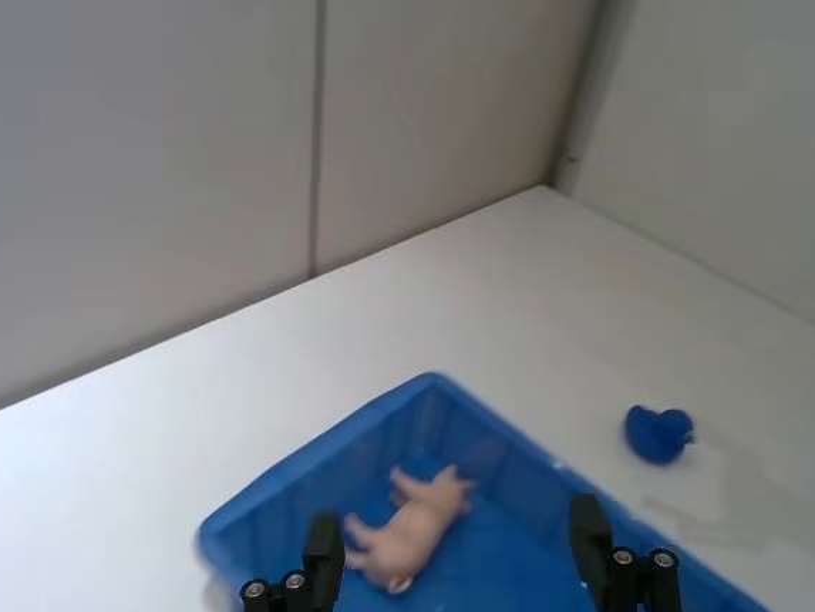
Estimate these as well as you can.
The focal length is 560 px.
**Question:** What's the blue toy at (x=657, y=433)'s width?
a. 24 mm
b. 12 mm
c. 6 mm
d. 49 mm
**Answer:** d. 49 mm

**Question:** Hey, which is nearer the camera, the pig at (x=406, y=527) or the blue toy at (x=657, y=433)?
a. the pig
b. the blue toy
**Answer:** a. the pig

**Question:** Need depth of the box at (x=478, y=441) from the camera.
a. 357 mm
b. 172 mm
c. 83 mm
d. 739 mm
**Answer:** a. 357 mm

